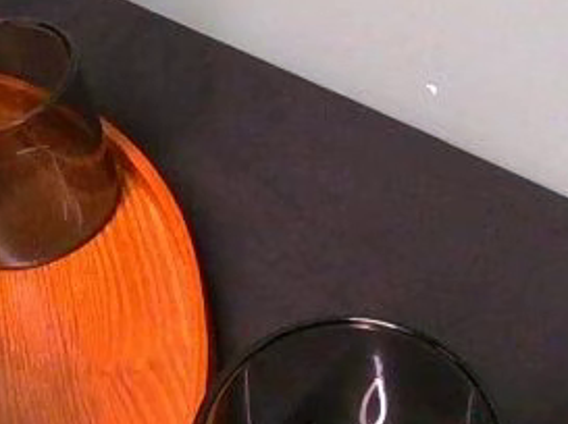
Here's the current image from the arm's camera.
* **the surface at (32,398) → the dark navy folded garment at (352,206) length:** Not in the image.
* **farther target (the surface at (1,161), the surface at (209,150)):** The surface at (209,150).
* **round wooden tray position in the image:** (98,331)
